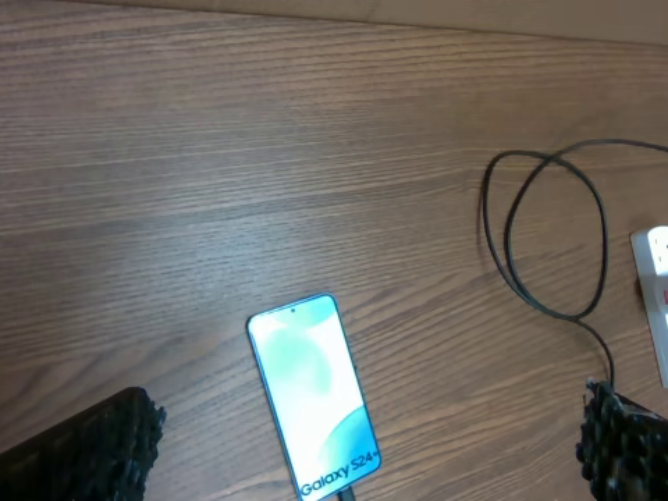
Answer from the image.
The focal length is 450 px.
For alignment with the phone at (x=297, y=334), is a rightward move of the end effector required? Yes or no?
No.

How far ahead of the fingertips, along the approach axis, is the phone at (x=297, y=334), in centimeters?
22.9

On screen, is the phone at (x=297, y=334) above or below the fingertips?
Above.

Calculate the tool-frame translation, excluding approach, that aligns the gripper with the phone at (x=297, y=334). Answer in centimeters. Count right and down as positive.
(-6.2, 15.0)

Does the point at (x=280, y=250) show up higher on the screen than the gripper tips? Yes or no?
Yes.

